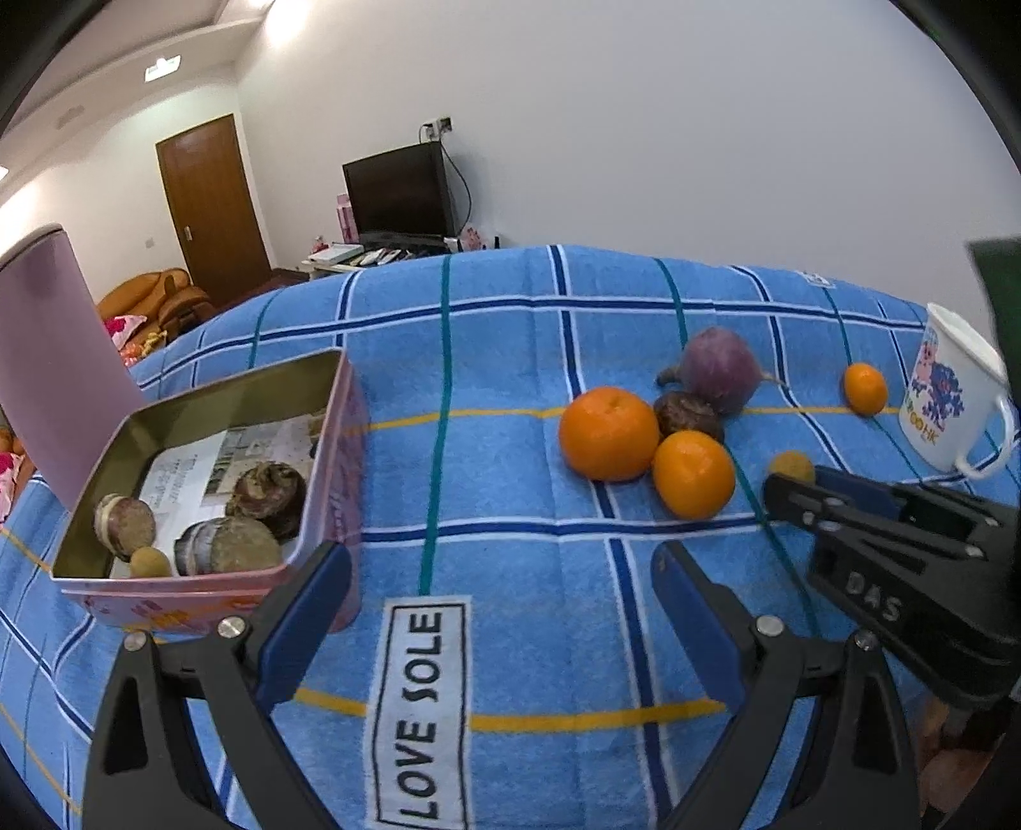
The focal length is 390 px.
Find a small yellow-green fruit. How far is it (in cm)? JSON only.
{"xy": [792, 462], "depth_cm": 14.5}
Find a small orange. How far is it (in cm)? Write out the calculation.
Position in the image: (607, 428)
Edge pixels: (558, 434), (659, 434)
Size in the image = 659 - 558 = 101 px
True size ≈ 4.7 cm
Depth = focal length * true size / size in the image = 390 * 4.7 / 101 = 18.1 cm
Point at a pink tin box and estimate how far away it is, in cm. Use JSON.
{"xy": [306, 384], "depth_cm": 22.7}
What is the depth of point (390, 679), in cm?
12.0
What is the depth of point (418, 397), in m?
0.244
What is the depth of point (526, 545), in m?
0.159
